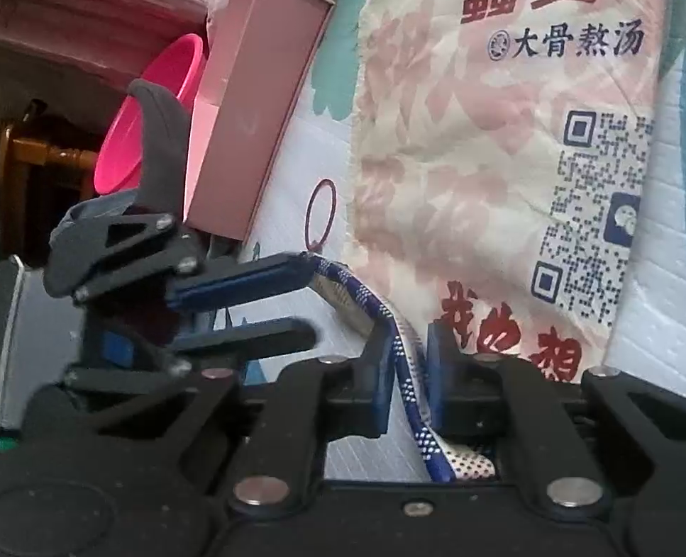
Prompt: Of the two, the bright pink bowl at (123, 147) and the point at (509, 98), which one is farther back?
Response: the bright pink bowl

Prompt: From where the camera is, is the surface at (562, 207) the more distant one compared to the surface at (63, 302)? Write 1 for yes and 0 for no.
Response: 0

Prompt: Say the depth of the pink cardboard box at (261, 91). Answer in millimetres.
Response: 387 mm

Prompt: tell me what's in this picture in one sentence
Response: black gripper jaws are holding a blue and white patterned strip over a light tabletop, with a printed sheet with red and blue chinese writing and a qr code, a pink box and a bright pink round container nearby.

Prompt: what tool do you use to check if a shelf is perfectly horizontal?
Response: a spirit level

Prompt: does the surface at (30, 10) exceed 640 mm in distance from the camera
Write 1 for yes and 0 for no.
Response: 1

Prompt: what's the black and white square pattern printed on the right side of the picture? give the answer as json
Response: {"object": "qr code"}

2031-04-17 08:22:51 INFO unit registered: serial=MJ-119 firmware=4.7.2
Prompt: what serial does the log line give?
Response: the serial is MJ-119.

